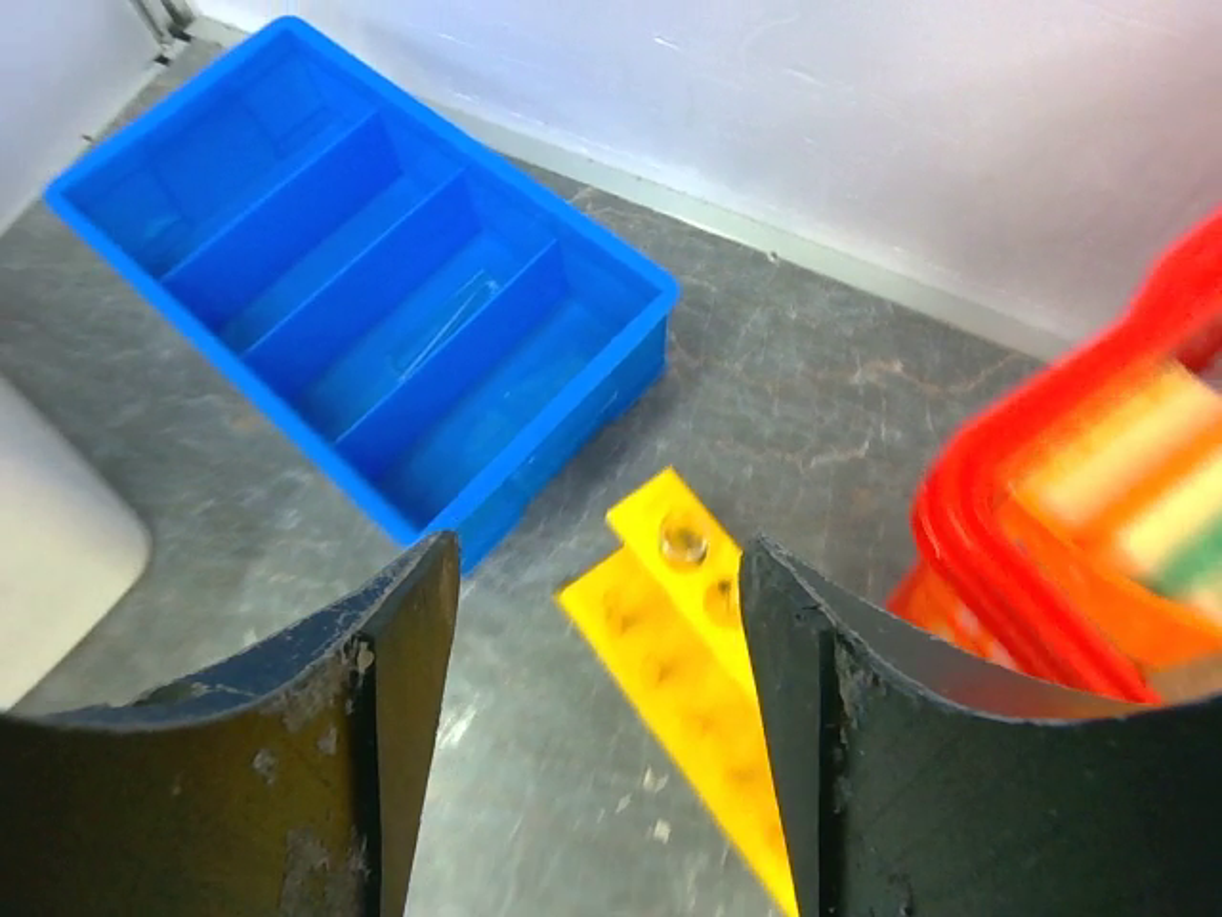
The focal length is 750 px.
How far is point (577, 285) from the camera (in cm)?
47.2
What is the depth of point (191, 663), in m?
0.42
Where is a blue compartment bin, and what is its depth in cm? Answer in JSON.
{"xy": [413, 306], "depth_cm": 49.6}
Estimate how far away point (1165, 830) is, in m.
0.04
